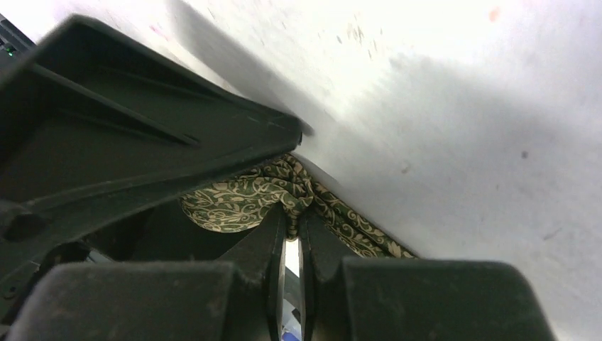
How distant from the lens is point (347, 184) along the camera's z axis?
0.122 m

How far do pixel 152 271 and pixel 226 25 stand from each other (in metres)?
0.092

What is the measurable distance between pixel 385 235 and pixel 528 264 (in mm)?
51

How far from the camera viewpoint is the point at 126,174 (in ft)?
0.297

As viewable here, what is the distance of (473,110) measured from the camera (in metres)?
0.067

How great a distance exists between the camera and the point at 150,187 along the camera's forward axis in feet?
0.286

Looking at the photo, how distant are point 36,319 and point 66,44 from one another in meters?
0.097

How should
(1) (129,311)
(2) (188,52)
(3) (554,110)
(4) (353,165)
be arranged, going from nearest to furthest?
(1) (129,311) → (3) (554,110) → (4) (353,165) → (2) (188,52)

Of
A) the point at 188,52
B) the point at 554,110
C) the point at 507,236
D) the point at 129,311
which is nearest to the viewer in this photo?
the point at 129,311

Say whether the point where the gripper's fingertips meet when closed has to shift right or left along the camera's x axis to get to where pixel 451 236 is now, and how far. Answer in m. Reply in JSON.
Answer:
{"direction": "right", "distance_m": 0.054}

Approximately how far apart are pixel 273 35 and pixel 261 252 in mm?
63

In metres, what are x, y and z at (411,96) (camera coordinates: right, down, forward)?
(0.028, -0.018, 0.075)

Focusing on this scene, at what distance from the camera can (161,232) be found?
0.177m

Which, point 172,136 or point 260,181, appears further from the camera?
point 260,181

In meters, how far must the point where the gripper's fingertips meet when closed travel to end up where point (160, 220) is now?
0.085

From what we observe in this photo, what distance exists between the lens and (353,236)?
0.435 ft

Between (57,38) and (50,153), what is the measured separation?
35 mm

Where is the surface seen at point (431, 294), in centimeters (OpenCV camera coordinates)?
(1.3, 1.3, 3.1)

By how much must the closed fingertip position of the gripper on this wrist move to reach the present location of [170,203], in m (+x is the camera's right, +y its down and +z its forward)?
(-0.074, 0.002, 0.035)

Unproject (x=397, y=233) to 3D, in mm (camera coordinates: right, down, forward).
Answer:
(39, 25, 123)

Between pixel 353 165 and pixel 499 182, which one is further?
pixel 353 165

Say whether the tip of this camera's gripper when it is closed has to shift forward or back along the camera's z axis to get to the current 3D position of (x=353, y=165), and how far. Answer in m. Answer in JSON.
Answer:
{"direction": "back", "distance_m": 0.038}

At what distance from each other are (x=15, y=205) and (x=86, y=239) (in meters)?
0.075

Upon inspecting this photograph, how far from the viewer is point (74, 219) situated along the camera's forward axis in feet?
0.261

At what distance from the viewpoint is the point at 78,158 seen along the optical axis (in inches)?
3.55

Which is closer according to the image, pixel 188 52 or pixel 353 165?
pixel 353 165

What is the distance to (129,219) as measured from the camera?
0.167 metres
